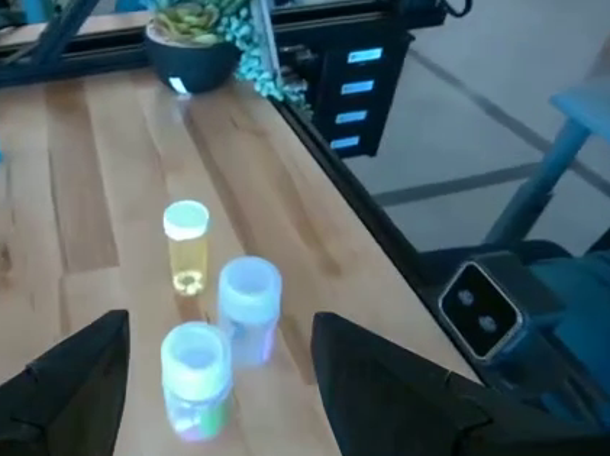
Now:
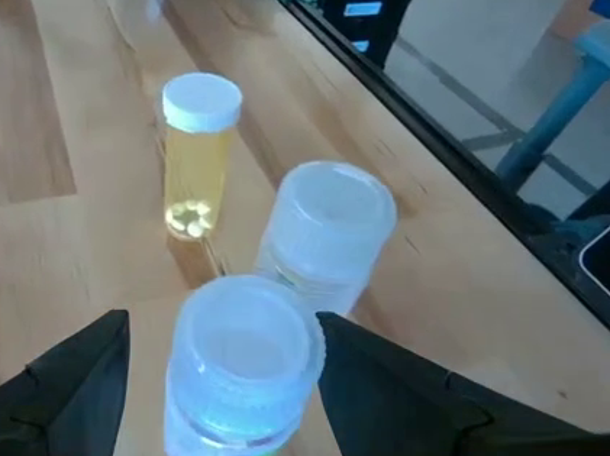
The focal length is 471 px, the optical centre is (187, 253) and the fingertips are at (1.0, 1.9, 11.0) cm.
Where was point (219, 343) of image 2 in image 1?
[180, 356]
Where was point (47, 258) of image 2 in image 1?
[101, 308]
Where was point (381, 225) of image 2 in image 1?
[272, 296]
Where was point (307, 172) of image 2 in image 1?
[235, 266]
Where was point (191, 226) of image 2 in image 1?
[189, 287]
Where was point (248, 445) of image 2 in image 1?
[201, 405]
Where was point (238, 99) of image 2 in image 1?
[208, 218]
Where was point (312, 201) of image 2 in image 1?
[235, 283]
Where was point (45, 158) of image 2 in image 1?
[100, 241]
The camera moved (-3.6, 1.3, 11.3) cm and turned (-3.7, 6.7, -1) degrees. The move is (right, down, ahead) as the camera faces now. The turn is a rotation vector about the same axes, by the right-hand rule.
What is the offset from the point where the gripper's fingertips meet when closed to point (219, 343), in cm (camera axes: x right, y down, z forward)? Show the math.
Match in image 1: (180, 356)
Lens distortion: small
With the camera's turn undone = (180, 356) rotated by (3.7, -6.7, 1) degrees = (123, 325)
Disparity in x = 123 - 219 = -96 px
Pixels from centre = 123 - 187 = -64 px
Depth = (focal length × move right - pixels from centre × move ahead) / disparity = (471 × (-3.6) - (-64) × 11.3) / (-96) = (-1695.6 - (-723.2)) / (-96) = -972.4 / (-96) = 10.1 cm
Right of the camera = (x - centre x) × depth / focal length = (219 - 187) × 10.1 / 471 = 0.7 cm
Down from the camera = (y - centre y) × depth / focal length = (343 - 253) × 10.1 / 471 = 1.9 cm
From the fingertips = (right, down, depth) - fingertips = (0.7, 1.9, 10.1) - (1.0, 1.9, 11.0) = (-0.3, 0.0, -0.9) cm
Between the fingers? yes
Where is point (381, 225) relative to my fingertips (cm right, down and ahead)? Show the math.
Match in image 1: (272, 296)
Lens distortion: small
With the camera's turn undone = (272, 296) rotated by (3.7, -6.7, 1) degrees = (215, 266)
Disparity in x = 215 - 381 = -166 px
Pixels from centre = 215 - 187 = 28 px
Depth = (focal length × move right - pixels from centre × move ahead) / disparity = (471 × (-3.6) - 28 × 11.3) / (-166) = (-1695.6 - 316.4) / (-166) = -2012 / (-166) = 12.1 cm
Right of the camera = (x - centre x) × depth / focal length = (381 - 187) × 12.1 / 471 = 5.0 cm
Down from the camera = (y - centre y) × depth / focal length = (225 - 253) × 12.1 / 471 = -0.7 cm
From the fingertips = (right, down, depth) - fingertips = (5.0, -0.7, 12.1) - (1.0, 1.9, 11.0) = (4.0, -2.6, 1.1) cm
Between the fingers? no
